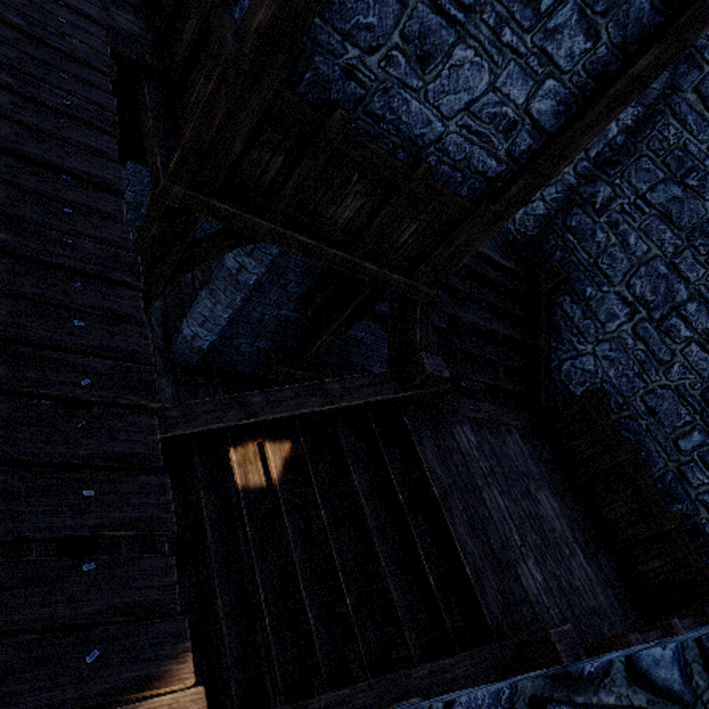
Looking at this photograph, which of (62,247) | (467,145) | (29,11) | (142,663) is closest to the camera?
(142,663)

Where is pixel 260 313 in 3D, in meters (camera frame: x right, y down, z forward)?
(-1.51, -0.60, 8.02)

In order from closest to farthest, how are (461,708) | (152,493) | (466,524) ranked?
(461,708), (152,493), (466,524)

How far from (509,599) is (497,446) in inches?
91.8

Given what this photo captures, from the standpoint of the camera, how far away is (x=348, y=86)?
164 inches

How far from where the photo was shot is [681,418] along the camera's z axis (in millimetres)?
7150

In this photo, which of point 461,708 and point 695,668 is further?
point 461,708

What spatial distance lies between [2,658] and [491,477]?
5.79 m

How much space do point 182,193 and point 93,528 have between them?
3.11 m

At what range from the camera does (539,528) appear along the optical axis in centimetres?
640

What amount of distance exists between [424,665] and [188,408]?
10.9ft

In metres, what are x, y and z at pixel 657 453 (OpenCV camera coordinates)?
(4.07, 1.40, 7.24)

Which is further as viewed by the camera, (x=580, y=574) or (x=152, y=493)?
(x=580, y=574)

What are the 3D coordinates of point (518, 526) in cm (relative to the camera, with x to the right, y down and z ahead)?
(193, 209, 612)

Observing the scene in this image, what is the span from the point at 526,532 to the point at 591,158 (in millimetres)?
5941

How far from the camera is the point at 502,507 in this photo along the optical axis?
616 cm

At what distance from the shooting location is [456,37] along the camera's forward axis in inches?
164

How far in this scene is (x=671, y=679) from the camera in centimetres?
112

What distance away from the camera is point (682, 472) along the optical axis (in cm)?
698

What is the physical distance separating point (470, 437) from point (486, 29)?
14.3ft

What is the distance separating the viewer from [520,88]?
4.69 m

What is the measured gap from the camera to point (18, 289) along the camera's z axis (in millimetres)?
2252

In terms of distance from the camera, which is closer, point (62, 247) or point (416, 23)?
point (62, 247)
